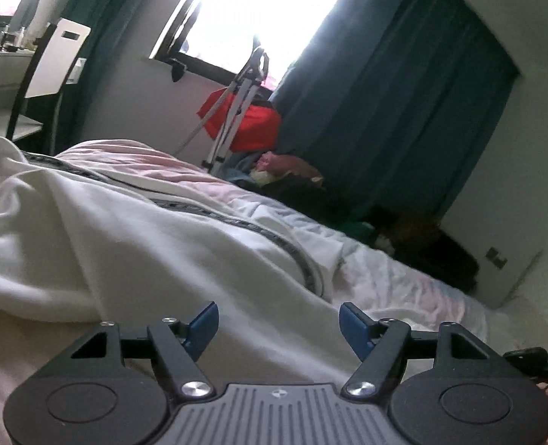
What's the range from the camera to pixel (390,213) (m)?
1.96 m
Which has more distance from the camera: pixel (481,208) or pixel (498,329)?
pixel (481,208)
If I'm looking through this camera, how far away is pixel (461,140) (m)?
1.78 m
Can you measure pixel (483,205) to pixel (494,121) (m)?
0.76 m
Depth of pixel (483,205) from the viewer (m)?
1.72 m
How far is pixel (436,175) from where the picture was taken (m)?
1.90 m
Not the pixel distance, the real one: how far is pixel (461,140) from pixel (481,208) (m)?
0.56 m
